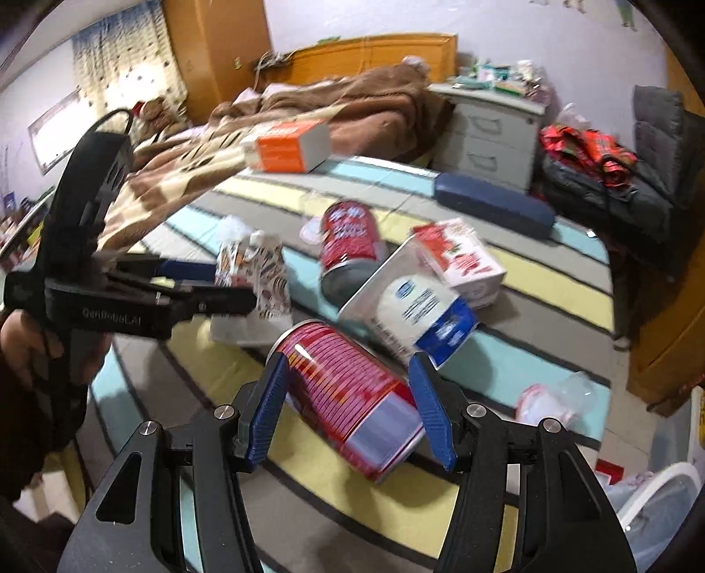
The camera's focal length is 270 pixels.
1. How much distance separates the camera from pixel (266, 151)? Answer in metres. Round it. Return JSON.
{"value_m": 0.37}
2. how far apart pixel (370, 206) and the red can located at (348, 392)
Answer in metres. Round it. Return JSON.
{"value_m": 0.24}
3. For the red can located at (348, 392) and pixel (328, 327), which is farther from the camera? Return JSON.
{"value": "pixel (328, 327)"}
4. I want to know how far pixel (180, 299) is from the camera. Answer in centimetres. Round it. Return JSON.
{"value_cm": 12}
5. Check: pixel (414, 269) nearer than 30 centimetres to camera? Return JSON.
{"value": true}
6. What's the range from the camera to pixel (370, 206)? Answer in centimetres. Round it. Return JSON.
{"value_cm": 30}
